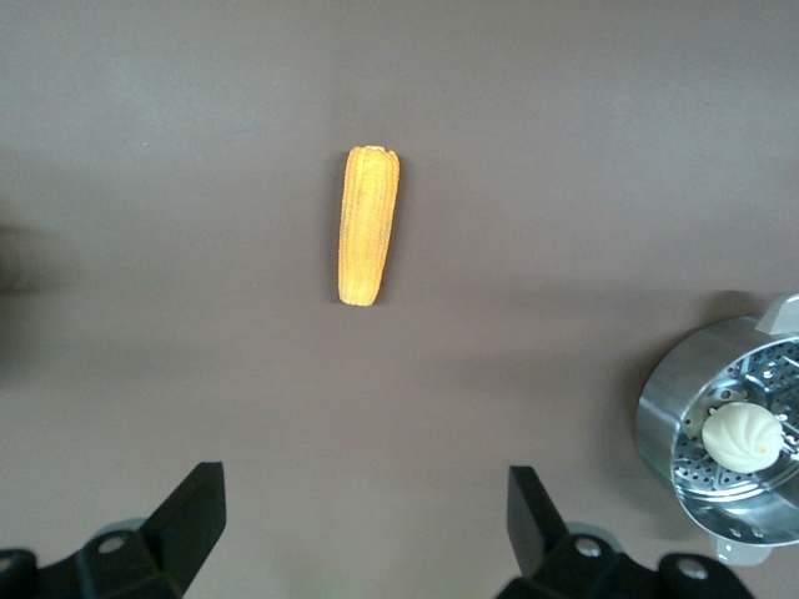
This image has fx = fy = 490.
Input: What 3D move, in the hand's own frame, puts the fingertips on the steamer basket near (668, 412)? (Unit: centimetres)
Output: 28.8 cm to the right; 9.3 cm down; 32.0 cm forward
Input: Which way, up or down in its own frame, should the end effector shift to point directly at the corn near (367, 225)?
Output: Up
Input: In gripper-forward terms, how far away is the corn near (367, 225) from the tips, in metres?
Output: Approximately 0.305 m
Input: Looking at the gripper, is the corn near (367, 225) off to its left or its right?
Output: Left
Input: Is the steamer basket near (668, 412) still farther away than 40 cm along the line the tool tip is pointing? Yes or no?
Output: No
